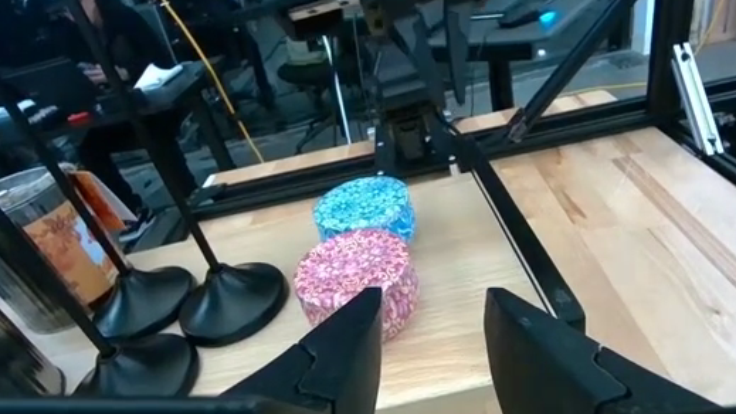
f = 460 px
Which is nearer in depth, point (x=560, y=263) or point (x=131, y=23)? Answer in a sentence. Pretty sure it's point (x=560, y=263).
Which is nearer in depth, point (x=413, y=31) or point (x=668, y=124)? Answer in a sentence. Pretty sure it's point (x=413, y=31).
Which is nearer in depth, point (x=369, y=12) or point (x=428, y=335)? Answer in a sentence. Pretty sure it's point (x=428, y=335).
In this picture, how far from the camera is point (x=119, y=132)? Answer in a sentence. That's 98.4 in.
